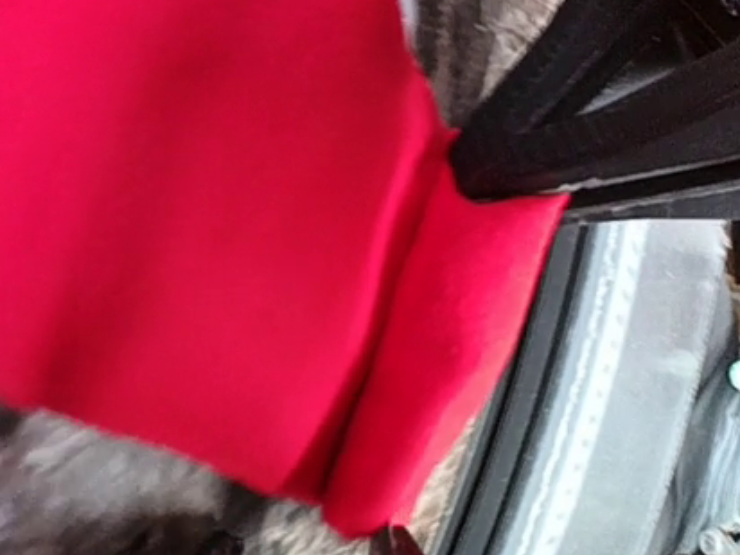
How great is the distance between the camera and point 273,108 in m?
0.084

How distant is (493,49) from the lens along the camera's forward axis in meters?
0.141

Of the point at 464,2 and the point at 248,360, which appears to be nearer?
the point at 248,360

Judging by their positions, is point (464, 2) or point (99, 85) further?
point (464, 2)

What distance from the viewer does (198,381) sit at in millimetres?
81

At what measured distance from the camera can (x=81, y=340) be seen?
0.224 ft

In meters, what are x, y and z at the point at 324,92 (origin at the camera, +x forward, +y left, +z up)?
(0.090, 0.007, 0.028)

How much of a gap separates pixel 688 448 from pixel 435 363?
84.7cm

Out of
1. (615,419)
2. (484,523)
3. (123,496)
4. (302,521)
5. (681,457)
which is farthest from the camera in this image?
(681,457)

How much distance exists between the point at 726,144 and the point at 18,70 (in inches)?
3.84

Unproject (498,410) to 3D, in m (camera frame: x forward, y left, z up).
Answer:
(0.179, -0.038, -0.040)

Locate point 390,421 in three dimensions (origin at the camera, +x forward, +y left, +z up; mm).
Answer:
(104, -4, -24)

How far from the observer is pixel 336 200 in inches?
3.74

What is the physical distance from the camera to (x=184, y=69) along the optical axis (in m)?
0.073

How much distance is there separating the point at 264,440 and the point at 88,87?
5.8 cm

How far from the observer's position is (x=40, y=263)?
62 mm

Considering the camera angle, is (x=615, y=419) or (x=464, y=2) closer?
(x=464, y=2)

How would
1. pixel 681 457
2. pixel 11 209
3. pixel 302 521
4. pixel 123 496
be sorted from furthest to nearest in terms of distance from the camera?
pixel 681 457
pixel 302 521
pixel 123 496
pixel 11 209

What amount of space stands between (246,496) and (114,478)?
0.027 meters

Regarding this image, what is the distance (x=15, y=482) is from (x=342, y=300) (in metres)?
0.056

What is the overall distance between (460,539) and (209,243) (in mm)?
137

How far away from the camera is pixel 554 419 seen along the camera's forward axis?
0.698ft

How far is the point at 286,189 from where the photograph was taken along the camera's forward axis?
8.8 cm
